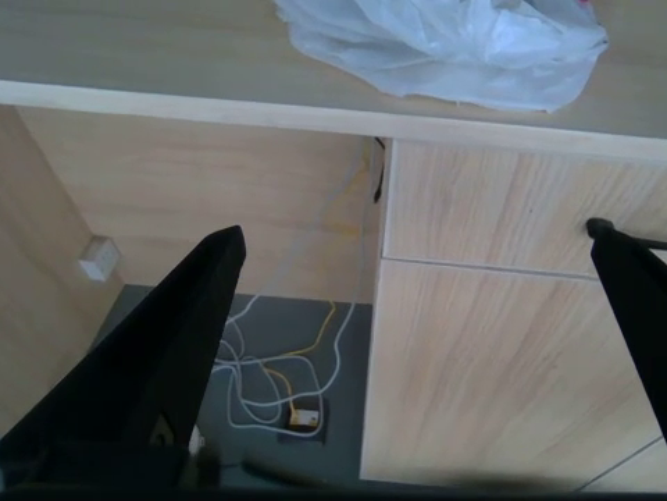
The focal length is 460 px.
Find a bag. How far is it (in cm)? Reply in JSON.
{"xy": [502, 54], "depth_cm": 25.2}
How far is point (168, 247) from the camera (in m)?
1.11
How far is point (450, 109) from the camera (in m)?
0.30
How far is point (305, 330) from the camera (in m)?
1.18
